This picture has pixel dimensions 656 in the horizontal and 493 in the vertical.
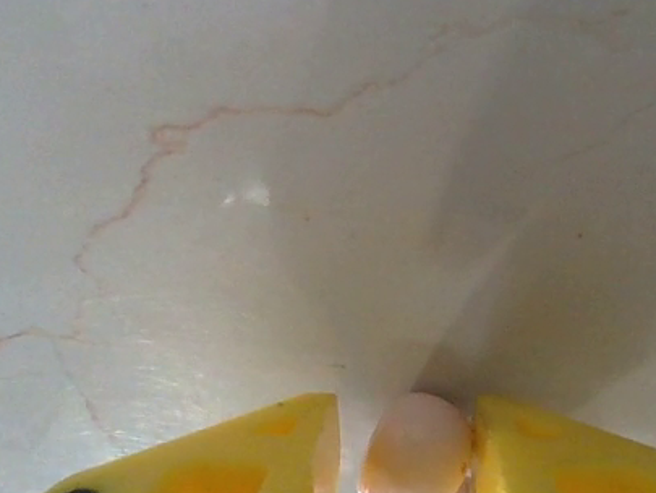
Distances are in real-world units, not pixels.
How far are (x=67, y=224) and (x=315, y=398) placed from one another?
42 millimetres

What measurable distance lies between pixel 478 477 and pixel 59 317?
0.068m

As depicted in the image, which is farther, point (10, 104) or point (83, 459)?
point (83, 459)

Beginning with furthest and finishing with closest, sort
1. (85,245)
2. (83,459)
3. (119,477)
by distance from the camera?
(83,459), (85,245), (119,477)

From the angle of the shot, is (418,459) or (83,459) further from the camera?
(83,459)

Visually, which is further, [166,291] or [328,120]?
[166,291]

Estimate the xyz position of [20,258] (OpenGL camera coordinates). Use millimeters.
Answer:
(-45, -2, -99)

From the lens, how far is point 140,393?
0.113 m

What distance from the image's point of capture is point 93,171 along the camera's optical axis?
85 millimetres

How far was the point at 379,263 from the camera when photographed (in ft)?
0.270

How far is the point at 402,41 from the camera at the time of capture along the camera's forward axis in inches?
2.50

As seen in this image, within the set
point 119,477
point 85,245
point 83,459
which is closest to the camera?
point 119,477

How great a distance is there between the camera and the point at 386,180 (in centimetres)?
7.4

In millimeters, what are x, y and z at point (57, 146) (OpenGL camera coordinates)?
(-34, 13, -84)

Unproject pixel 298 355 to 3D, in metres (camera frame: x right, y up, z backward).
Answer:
(-0.004, -0.016, -0.097)

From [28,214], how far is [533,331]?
7.1 centimetres

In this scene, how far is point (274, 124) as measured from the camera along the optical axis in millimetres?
74

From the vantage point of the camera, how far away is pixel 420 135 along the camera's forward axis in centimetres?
7.0

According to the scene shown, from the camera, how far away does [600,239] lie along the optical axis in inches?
2.82

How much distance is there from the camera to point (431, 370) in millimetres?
92

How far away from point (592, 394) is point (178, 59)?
7.0cm

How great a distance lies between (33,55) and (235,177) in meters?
0.027
